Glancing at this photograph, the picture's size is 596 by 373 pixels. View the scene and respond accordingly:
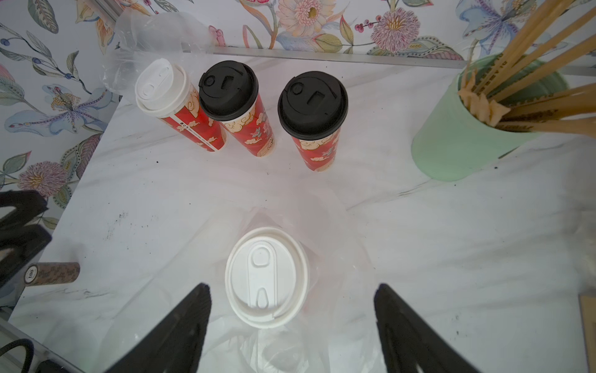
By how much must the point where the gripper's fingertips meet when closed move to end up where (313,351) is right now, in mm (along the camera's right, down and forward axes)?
(35, 203, 233)

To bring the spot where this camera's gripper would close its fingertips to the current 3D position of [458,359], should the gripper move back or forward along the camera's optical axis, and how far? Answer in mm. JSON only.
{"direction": "back", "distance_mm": 37}

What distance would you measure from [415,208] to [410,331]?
339 mm

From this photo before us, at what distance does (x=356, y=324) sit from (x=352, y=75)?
0.450 metres

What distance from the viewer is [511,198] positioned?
33.6 cm

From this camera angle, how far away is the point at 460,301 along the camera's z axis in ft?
1.019

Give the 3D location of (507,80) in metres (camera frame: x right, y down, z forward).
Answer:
(0.273, -0.114, 0.261)

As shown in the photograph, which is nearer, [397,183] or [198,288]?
[198,288]

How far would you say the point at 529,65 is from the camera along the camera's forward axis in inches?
9.68

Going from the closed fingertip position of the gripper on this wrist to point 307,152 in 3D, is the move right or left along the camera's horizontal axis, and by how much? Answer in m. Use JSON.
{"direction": "right", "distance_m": 0.024}

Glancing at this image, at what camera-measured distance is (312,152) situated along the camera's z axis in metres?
0.301

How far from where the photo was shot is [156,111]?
12.08 inches

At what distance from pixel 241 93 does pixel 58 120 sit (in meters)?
0.580

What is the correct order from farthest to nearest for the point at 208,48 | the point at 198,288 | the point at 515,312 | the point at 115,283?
the point at 208,48 > the point at 115,283 > the point at 515,312 > the point at 198,288

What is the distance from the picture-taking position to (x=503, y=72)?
0.251 metres

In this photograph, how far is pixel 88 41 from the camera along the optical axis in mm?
549

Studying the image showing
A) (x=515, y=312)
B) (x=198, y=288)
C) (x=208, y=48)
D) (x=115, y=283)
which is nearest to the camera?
(x=198, y=288)

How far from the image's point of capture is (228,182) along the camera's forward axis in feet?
1.457

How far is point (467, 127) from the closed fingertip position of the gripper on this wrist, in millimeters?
278

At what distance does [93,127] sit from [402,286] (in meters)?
0.845

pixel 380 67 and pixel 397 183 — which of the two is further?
pixel 380 67

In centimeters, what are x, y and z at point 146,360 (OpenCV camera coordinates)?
(-4.1, 4.8, 5.9)

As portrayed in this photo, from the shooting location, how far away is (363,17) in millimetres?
433

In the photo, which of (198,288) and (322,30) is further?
(322,30)

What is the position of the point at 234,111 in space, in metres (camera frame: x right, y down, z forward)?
(-0.077, -0.085, 0.283)

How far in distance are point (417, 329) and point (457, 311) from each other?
344 millimetres

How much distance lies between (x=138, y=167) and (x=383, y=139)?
559 millimetres
